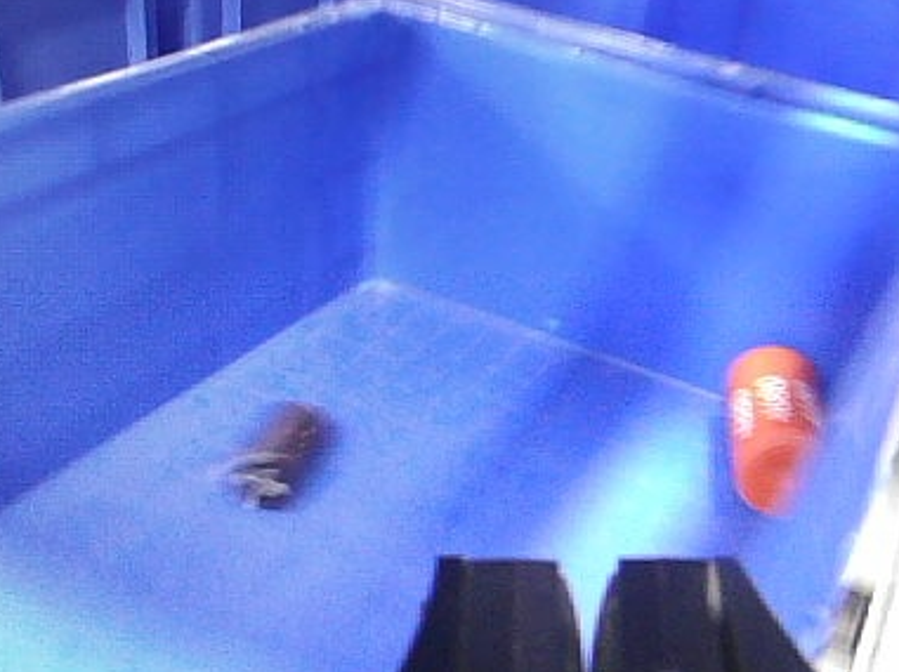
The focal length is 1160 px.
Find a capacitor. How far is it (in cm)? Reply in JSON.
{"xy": [277, 453], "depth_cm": 49.7}
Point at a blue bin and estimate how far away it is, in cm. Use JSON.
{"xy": [543, 154], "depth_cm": 59.0}
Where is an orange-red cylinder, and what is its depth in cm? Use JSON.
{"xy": [775, 418], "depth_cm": 52.3}
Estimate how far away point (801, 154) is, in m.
0.538
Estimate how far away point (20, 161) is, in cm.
40.3
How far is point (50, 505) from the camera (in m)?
0.470
